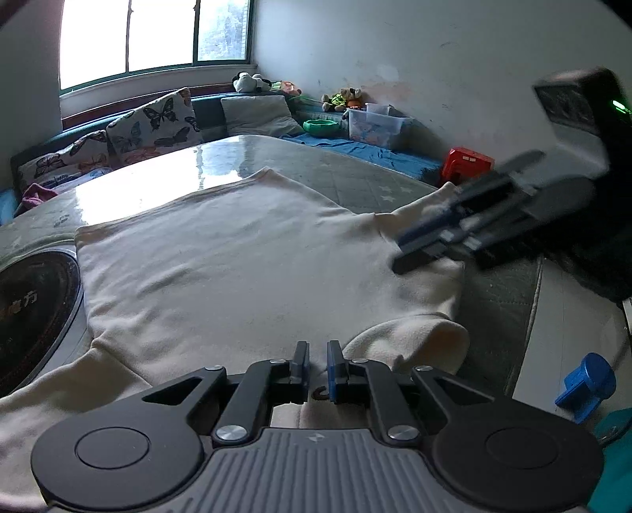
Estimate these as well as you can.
Looking at the spot at pixel (255, 345) and the shirt at pixel (245, 252), the one further back is the shirt at pixel (245, 252).
The range from the camera to the spot at pixel (129, 275) is 22 cm.
The spot at pixel (427, 188) lies at roughly 45 cm from the camera.
The distance from the camera to the spot at pixel (271, 148) is 57 cm.
The distance from the camera to the spot at pixel (533, 358) is 99 cm.
